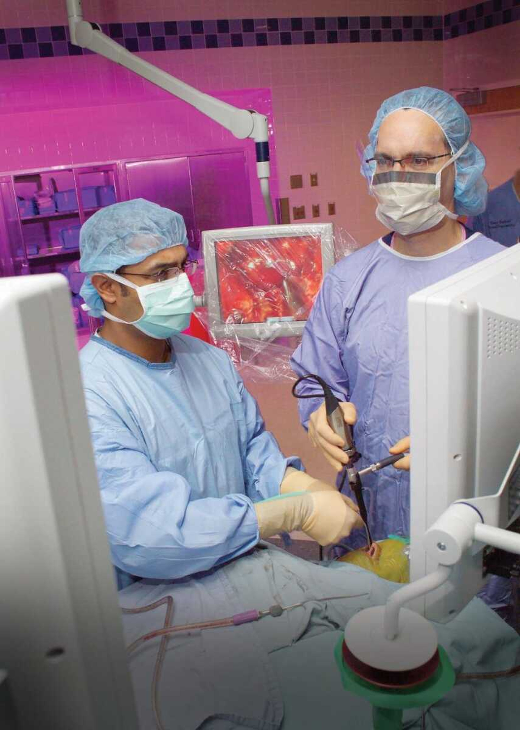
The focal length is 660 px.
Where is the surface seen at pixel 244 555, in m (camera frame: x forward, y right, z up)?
(1.30, -0.03, -0.38)

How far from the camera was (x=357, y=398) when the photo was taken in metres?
1.67

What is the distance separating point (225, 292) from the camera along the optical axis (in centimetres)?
226

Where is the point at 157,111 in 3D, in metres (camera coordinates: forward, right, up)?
(4.20, -0.65, 1.62)

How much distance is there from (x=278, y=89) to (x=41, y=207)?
1.76 m

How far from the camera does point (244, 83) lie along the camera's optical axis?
4.32m

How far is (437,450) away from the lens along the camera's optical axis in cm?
80

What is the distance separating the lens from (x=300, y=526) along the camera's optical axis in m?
1.34

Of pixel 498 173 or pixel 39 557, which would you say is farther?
pixel 498 173

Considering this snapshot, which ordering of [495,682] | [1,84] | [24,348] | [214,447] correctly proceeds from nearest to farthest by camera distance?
[24,348]
[495,682]
[214,447]
[1,84]

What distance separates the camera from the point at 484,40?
14.7 feet

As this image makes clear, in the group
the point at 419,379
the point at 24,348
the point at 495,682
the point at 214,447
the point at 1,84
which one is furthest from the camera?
the point at 1,84

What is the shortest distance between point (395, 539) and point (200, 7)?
3.86 meters

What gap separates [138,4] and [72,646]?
4312 millimetres

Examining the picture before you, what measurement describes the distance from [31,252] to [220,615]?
12.5 feet

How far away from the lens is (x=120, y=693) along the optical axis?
479mm

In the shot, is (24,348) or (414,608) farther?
(414,608)

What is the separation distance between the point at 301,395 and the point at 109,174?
328cm

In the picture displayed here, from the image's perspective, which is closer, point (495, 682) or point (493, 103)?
point (495, 682)

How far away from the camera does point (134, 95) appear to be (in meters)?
4.12

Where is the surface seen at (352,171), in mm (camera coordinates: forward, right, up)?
(4699, 664, 1385)

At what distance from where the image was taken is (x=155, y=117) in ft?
13.8

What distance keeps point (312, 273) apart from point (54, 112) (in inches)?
101
